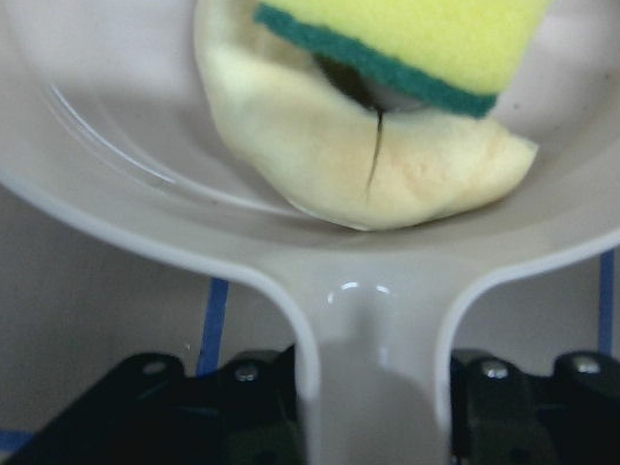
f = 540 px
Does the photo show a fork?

No

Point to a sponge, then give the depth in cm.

(404, 16), 12.7 centimetres

